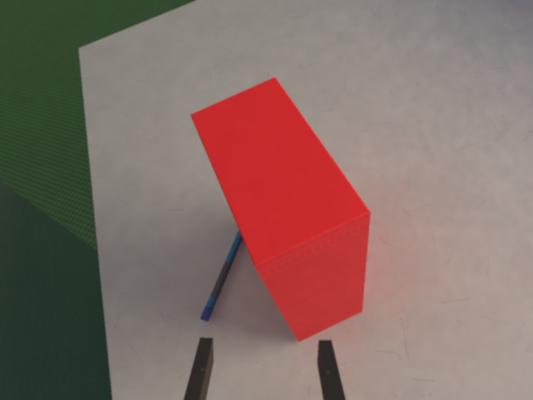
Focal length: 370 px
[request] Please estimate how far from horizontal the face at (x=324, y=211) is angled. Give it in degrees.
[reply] 0
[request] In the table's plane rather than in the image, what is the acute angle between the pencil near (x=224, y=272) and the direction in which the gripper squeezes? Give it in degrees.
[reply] 71
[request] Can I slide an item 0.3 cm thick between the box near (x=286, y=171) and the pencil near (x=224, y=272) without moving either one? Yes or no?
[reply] Yes
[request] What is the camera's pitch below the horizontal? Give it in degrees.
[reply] 56
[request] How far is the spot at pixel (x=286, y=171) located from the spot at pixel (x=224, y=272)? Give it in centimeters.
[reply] 20.8
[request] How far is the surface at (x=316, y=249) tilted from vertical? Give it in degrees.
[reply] 0
